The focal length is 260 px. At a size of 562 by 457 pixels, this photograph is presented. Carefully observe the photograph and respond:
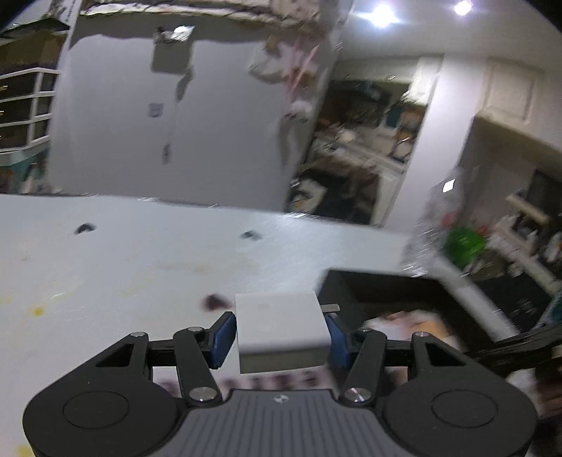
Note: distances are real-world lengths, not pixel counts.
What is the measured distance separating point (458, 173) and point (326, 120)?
3.05 metres

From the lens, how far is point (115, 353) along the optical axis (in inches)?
2.98

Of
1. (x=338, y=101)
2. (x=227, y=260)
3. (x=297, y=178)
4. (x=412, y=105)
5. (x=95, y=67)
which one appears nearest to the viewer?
(x=227, y=260)

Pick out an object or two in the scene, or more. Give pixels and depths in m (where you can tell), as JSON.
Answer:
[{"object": "white table", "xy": [141, 260], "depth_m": 0.278}, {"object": "white rectangular block", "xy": [281, 327]}, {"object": "black box", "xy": [386, 288], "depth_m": 0.289}]

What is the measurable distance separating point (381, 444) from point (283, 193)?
3.941 feet

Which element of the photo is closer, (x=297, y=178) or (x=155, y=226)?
(x=155, y=226)

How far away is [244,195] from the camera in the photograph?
3.710ft

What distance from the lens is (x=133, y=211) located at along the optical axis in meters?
0.36

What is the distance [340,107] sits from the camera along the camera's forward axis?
2.94 metres

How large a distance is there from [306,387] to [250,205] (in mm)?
1036

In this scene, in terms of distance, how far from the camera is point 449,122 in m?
1.35

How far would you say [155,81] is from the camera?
73.8cm

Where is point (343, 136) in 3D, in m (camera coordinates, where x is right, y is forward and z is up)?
(0.673, 2.515, 1.267)

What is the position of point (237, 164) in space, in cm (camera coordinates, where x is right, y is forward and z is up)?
(-17.7, 104.7, 38.7)

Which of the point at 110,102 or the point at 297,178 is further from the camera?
the point at 297,178

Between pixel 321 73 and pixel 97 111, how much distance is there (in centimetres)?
93.2

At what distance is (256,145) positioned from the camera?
3.366 feet

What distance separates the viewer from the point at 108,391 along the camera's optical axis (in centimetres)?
5.2
